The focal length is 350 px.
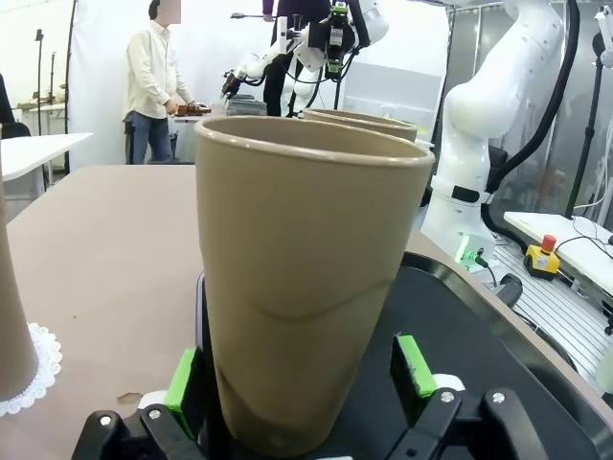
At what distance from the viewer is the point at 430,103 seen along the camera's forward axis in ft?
6.554

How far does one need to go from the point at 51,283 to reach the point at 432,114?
2.204m

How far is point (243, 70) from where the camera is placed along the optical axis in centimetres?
190.9

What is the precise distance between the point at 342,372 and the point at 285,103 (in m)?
2.061

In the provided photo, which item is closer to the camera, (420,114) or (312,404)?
(312,404)

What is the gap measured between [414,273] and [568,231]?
2.954ft

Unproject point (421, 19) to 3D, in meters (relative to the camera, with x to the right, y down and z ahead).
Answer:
(1.113, -2.030, 2.729)

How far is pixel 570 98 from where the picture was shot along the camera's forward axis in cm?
217.2

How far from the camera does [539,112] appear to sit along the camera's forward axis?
2512 millimetres

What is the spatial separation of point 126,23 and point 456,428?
283.6cm

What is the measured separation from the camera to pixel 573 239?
31.59 inches

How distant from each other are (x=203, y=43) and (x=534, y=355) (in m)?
2.935

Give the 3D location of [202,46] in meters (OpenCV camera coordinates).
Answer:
(-0.824, -1.514, 2.448)

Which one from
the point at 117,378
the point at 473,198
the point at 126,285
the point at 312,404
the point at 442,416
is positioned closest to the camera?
the point at 442,416

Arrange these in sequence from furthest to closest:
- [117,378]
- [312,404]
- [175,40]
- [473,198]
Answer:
[175,40] > [473,198] > [117,378] > [312,404]

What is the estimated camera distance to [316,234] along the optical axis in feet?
0.308

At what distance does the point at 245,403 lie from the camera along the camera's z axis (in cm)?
14.0

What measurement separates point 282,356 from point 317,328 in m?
0.019

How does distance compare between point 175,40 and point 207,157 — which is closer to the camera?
point 207,157

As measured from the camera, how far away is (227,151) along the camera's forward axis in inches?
3.55

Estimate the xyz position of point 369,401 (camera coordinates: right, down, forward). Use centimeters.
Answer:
(4.1, 10.6, 20.0)

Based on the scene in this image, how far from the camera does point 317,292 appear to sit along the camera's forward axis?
104 millimetres

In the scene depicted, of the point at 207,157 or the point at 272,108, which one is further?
the point at 272,108
